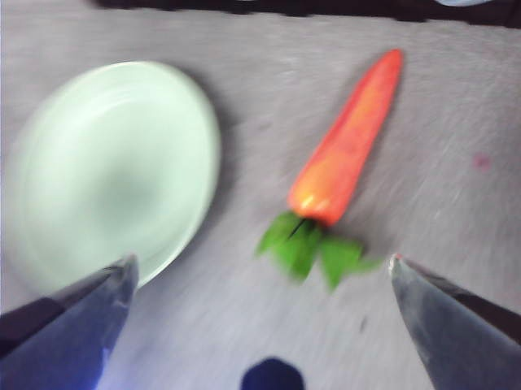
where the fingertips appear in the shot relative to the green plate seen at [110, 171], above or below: Below.
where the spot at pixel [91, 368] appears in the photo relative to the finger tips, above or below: Below.
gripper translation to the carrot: Right by 5.8 cm, up by 1.4 cm, forward by 13.2 cm.
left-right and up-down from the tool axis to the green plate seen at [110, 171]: Left by 14.3 cm, down by 3.0 cm.
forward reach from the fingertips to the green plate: 20.8 cm.
